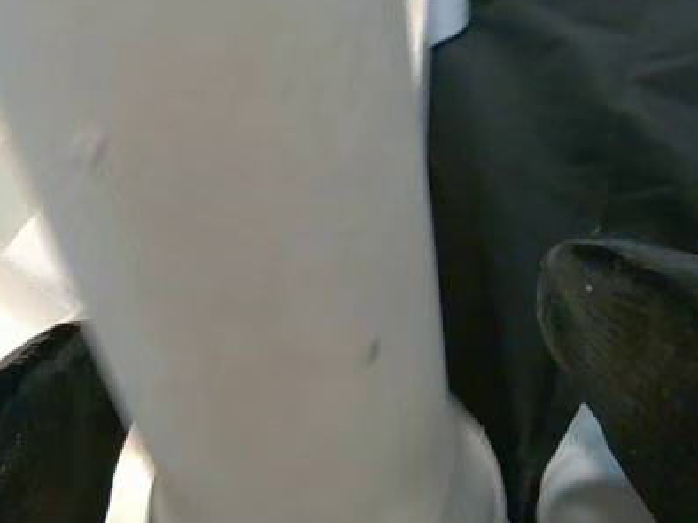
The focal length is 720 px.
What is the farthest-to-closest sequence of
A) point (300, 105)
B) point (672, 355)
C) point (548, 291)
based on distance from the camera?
point (548, 291)
point (672, 355)
point (300, 105)

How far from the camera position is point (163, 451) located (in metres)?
0.08

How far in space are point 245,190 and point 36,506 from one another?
0.125 feet

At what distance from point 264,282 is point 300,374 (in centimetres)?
1.0

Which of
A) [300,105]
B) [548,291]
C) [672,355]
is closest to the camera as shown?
[300,105]

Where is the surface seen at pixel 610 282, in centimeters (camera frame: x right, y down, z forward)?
(3.1, 0.2, 9.0)

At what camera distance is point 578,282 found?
0.10 m

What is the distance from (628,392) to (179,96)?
6.1 centimetres

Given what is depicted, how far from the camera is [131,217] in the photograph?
0.07m

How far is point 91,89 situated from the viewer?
0.06 meters

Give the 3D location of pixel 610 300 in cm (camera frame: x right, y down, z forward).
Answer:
(3.1, 0.5, 9.0)

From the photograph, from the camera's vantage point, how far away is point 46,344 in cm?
7.2

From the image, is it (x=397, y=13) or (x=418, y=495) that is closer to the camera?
(x=397, y=13)

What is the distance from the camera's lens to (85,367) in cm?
7.2

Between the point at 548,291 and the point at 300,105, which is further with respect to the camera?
the point at 548,291

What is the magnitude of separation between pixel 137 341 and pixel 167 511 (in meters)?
0.02

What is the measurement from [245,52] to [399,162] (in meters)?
0.02

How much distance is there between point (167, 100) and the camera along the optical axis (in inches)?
2.32

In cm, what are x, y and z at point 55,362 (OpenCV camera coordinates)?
(-2.9, 1.0, 7.0)

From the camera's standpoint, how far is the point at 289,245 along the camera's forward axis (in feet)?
0.21

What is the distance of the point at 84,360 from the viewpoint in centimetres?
7.2

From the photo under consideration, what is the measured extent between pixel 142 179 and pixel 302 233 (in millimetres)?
15
